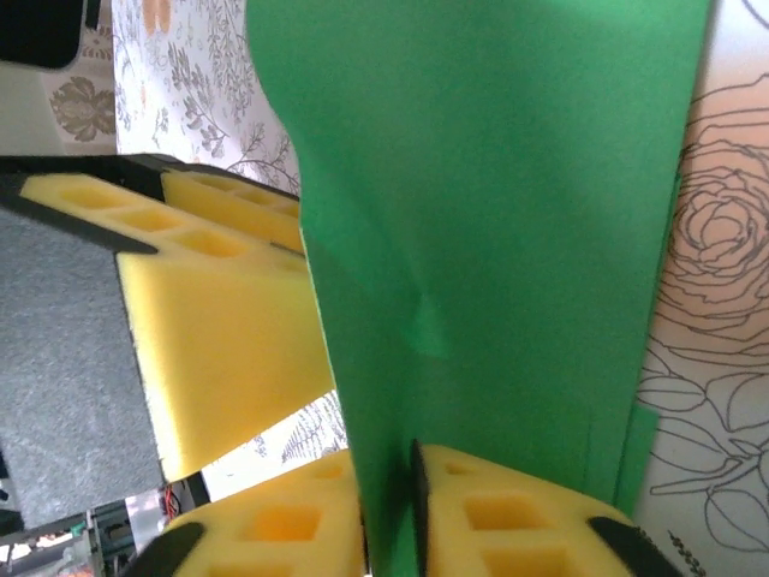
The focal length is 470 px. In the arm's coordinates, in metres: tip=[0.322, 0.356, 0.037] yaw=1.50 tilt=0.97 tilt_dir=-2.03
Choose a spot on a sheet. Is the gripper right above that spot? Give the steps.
Sheet: pixel (505, 241)
Spot straight below the gripper: (394, 466)
Error right in the picture ~ 0.014 m
Error up in the picture ~ 0.044 m
Picture right, in the arm's axes = (cos(yaw), sin(yaw)) = (cos(1.50), sin(1.50)) = (0.071, 0.997)
Picture up, in the arm's axes = (-sin(yaw), cos(yaw)) = (-0.997, 0.071)
Move = error right * picture right + error up * picture up = 0.014 * (0.071, 0.997) + 0.044 * (-0.997, 0.071) = (-0.043, 0.017) m
Target = tip + move = (0.322, 0.356) + (-0.043, 0.017) = (0.279, 0.373) m
Length of the move = sqrt((-0.043)**2 + 0.017**2) = 0.046 m
Lined up (within 0.02 m)? 0.046 >= 0.02, so no
